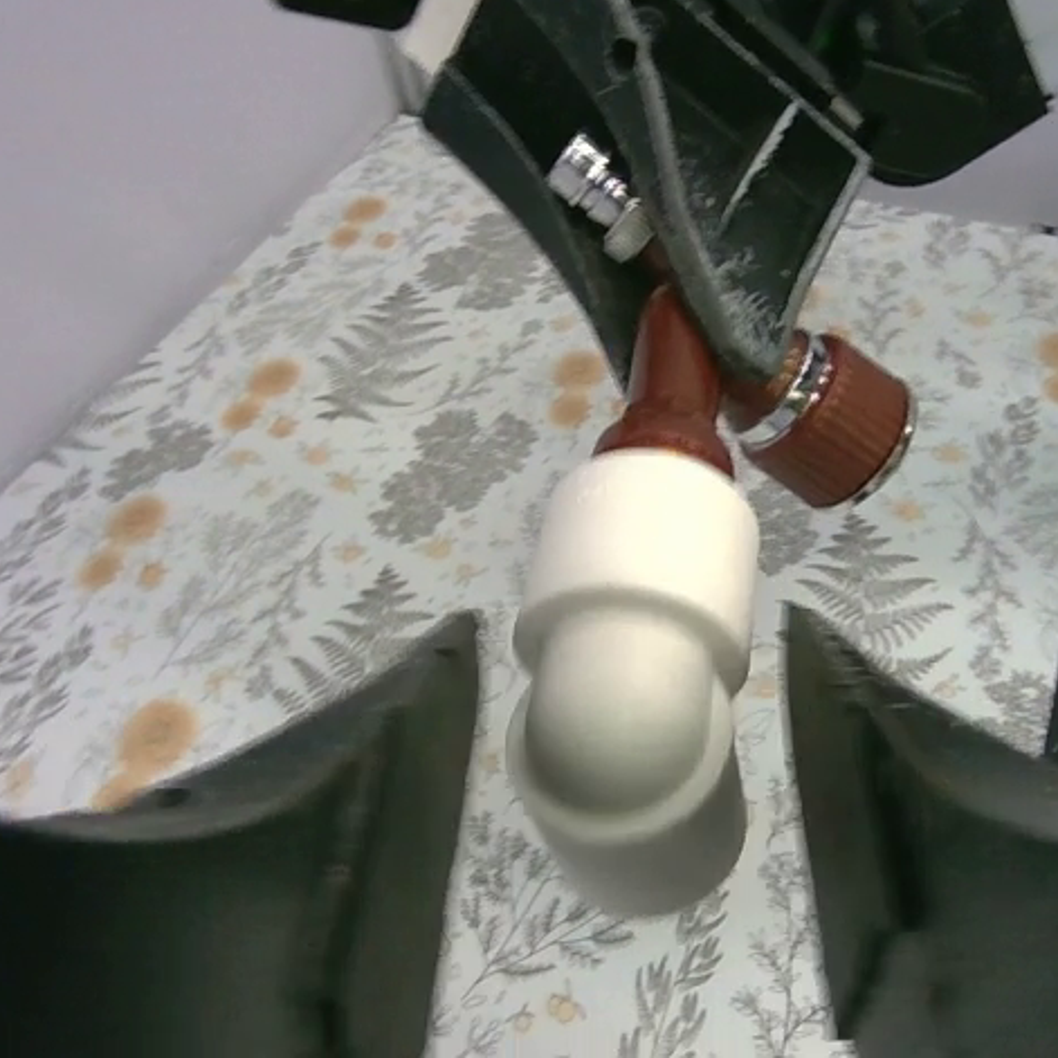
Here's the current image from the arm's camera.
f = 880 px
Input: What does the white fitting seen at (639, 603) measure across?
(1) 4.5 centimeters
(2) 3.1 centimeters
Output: 2
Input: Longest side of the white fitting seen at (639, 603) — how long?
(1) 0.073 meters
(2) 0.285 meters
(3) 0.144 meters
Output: 1
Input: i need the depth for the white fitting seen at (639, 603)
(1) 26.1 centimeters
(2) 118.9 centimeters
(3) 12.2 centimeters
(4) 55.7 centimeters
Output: 3
